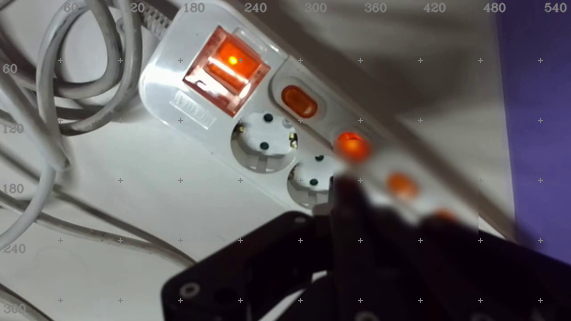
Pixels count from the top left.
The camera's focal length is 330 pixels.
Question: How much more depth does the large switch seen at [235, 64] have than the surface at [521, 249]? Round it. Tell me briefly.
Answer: Around 0.06 metres, I think.

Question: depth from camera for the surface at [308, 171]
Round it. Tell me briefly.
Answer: Around 0.22 metres.

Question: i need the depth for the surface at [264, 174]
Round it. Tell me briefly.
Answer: 0.20 metres.

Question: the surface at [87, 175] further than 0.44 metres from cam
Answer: no

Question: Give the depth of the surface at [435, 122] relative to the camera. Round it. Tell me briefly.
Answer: 0.22 metres from the camera.

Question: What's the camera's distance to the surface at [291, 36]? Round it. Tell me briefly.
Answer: Close to 0.20 metres.

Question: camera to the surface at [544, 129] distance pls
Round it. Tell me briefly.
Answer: Estimated at 0.23 metres.

